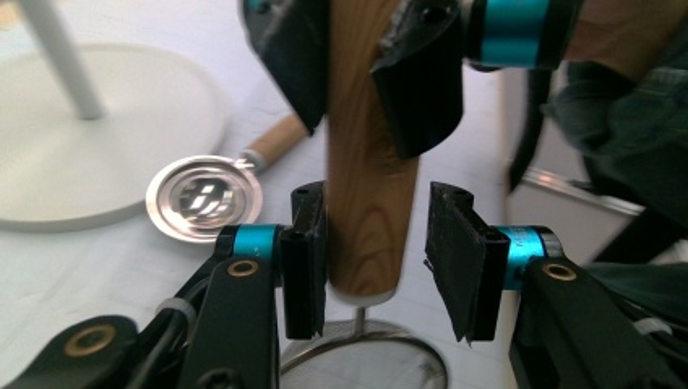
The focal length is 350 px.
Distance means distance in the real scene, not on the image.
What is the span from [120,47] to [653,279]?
565 millimetres

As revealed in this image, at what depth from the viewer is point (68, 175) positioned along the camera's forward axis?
0.241 meters

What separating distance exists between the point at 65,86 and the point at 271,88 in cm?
16.5

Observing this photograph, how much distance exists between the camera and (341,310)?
226mm

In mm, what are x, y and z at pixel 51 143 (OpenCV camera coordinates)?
(-214, -37, 255)

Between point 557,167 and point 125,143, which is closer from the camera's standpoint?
point 125,143

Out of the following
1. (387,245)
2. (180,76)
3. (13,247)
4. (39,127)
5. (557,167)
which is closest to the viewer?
(387,245)

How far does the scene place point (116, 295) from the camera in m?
0.208

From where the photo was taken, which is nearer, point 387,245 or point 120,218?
point 387,245

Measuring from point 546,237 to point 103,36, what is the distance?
0.441 m

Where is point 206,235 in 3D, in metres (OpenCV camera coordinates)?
(-0.091, 0.028, 0.232)

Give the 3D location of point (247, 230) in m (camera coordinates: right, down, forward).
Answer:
(-0.022, 0.009, 0.082)

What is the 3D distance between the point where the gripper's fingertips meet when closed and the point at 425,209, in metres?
0.183

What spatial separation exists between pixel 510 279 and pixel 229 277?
0.058m

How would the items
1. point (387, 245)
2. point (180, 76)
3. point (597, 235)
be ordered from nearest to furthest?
point (387, 245), point (180, 76), point (597, 235)

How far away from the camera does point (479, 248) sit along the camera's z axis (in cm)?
7.3

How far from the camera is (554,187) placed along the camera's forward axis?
126.1 centimetres

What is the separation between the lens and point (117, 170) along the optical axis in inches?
9.83

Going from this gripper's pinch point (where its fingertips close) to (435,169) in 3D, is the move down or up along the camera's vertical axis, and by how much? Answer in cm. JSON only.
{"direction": "up", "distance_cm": 3.0}

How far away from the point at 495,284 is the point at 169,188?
9.05 inches

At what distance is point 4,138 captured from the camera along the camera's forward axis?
0.251 m

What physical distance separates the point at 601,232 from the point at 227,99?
131.8 centimetres

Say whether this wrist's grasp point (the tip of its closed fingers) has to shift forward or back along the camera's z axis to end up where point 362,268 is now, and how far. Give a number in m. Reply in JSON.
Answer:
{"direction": "back", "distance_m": 0.018}

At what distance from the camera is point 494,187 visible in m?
0.317

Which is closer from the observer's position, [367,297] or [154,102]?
[367,297]

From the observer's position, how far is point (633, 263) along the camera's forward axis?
396 mm

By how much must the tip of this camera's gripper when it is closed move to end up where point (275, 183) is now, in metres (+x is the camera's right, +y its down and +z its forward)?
(-0.064, -0.015, 0.166)
